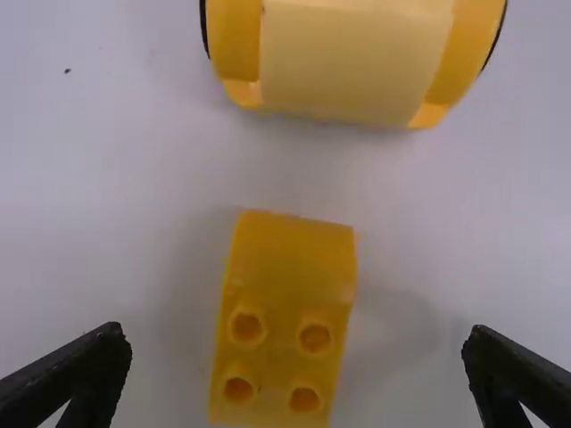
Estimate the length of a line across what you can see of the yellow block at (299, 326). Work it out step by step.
Real size: about 3.1 cm
Edge pixels: (219, 313), (345, 334)
Apparent size = sqrt((345 - 219)^2 + (334 - 313)^2) = 128 px
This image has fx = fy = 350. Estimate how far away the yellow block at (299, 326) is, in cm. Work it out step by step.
Distance from the camera = focal length * real size / apparent size = 350 * 3.1 / 128 = 8.5 cm
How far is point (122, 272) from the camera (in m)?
0.105
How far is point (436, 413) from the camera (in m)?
0.112
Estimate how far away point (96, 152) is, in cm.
10.0
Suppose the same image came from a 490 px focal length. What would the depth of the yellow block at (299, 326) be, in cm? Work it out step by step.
Distance from the camera = focal length * real size / apparent size = 490 * 3.1 / 128 = 11.9 cm
